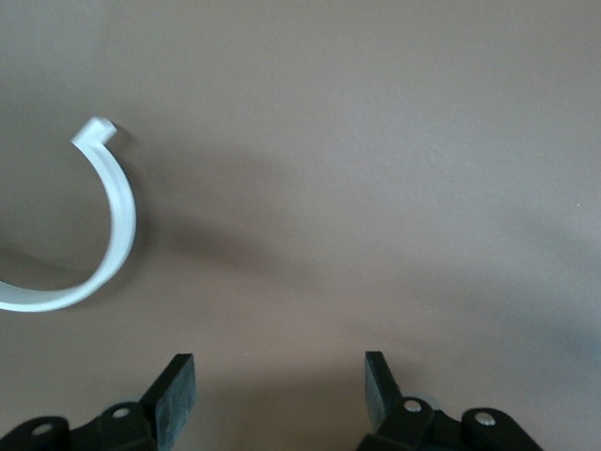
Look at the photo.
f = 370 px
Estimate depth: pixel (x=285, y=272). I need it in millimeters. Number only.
325
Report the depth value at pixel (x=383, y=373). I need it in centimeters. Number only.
13.3
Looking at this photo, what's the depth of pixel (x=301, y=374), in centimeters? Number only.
35.0
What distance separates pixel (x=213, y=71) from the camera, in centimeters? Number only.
28.3
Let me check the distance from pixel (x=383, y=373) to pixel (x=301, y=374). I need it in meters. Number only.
0.236
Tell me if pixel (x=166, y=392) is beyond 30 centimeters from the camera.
nope
